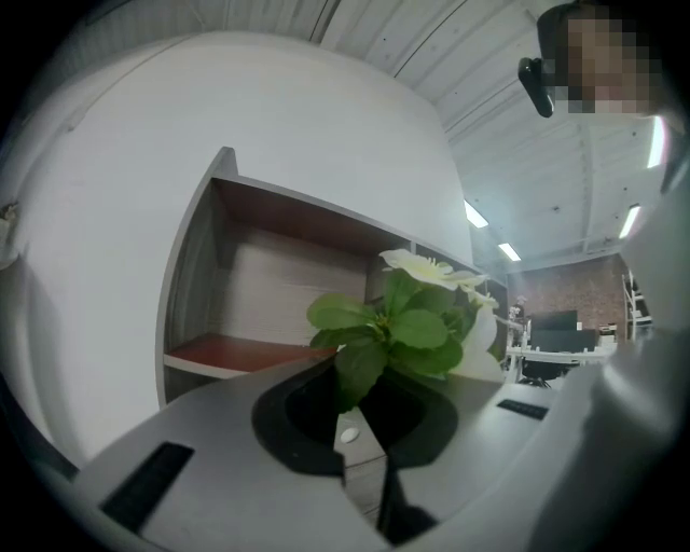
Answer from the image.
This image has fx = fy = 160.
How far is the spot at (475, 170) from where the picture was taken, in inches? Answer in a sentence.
Its depth is about 58.0 inches.

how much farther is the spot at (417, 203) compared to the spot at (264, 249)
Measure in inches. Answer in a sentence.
The gap is 8.5 inches.

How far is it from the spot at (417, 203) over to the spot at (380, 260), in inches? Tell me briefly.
12.8 inches

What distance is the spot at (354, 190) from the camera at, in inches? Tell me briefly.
15.3 inches from the camera.

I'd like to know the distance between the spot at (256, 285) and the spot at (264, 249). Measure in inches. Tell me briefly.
Close to 2.6 inches.

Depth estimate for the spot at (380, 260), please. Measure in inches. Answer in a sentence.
The camera is 12.7 inches from the spot at (380, 260).

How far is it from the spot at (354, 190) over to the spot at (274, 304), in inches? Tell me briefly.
About 12.9 inches, straight-line.

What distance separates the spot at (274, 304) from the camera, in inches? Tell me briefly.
10.8 inches or so.

